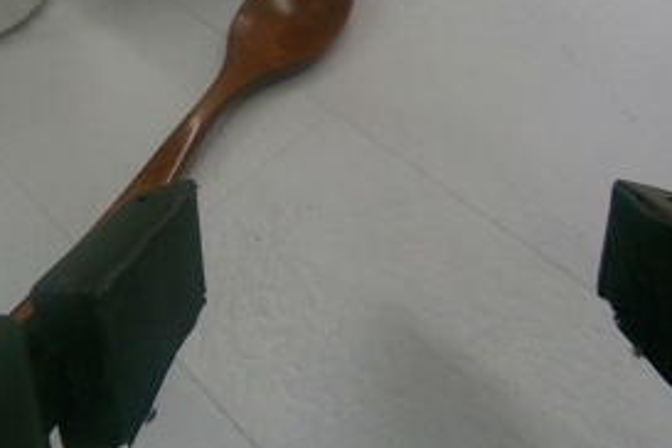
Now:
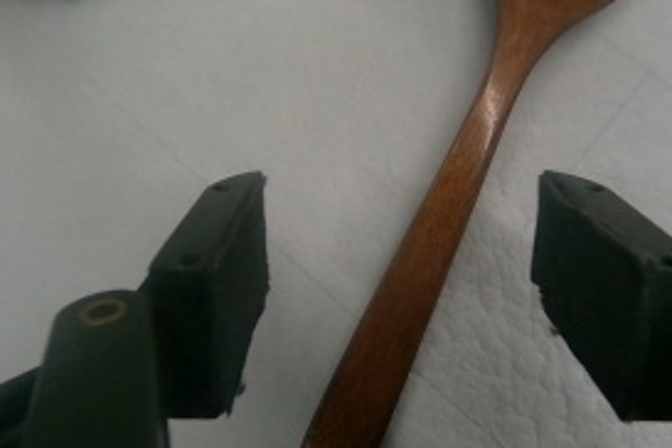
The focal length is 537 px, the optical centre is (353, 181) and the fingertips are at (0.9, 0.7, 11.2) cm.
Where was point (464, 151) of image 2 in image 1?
[170, 151]
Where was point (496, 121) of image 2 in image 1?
[197, 130]
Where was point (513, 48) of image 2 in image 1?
[222, 81]
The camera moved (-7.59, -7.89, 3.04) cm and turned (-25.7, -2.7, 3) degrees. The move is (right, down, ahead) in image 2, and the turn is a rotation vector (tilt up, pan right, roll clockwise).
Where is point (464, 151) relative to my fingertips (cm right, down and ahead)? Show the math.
Match in image 1: (170, 151)
Lens distortion: small
With the camera's turn undone = (170, 151) rotated by (25.7, 2.7, -3) degrees = (167, -102)
Parallax in x = 167 - 464 = -297 px
Pixels from centre = 167 - 353 = -186 px
Depth = (focal length × move right - pixels from centre × move ahead) / parallax = (537 × (-7.59) - (-186) × 3.04) / (-297) = (-4075.83 - (-565.44)) / (-297) = -3510.39 / (-297) = 11.8 cm
Right of the camera = (x - centre x) × depth / focal length = (464 - 353) × 11.8 / 537 = 2.4 cm
Down from the camera = (y - centre y) × depth / focal length = (151 - 181) × 11.8 / 537 = -0.7 cm
From the fingertips = (right, down, depth) - fingertips = (2.4, -0.7, 11.8) - (0.9, 0.7, 11.2) = (1.5, -1.4, 0.6) cm
Between the fingers? maybe
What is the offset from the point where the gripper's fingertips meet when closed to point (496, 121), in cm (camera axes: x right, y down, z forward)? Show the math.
Match in image 1: (197, 130)
Lens distortion: small
With the camera's turn undone = (197, 130) rotated by (25.7, 2.7, -3) degrees = (193, -131)
Parallax in x = 193 - 496 = -303 px
Pixels from centre = 193 - 353 = -160 px
Depth = (focal length × move right - pixels from centre × move ahead) / parallax = (537 × (-7.59) - (-160) × 3.04) / (-303) = (-4075.83 - (-486.4)) / (-303) = -3589.43 / (-303) = 11.8 cm
Right of the camera = (x - centre x) × depth / focal length = (496 - 353) × 11.8 / 537 = 3.1 cm
Down from the camera = (y - centre y) × depth / focal length = (121 - 181) × 11.8 / 537 = -1.3 cm
From the fingertips = (right, down, depth) - fingertips = (3.1, -1.3, 11.8) - (0.9, 0.7, 11.2) = (2.2, -2.0, 0.6) cm
Between the fingers? maybe
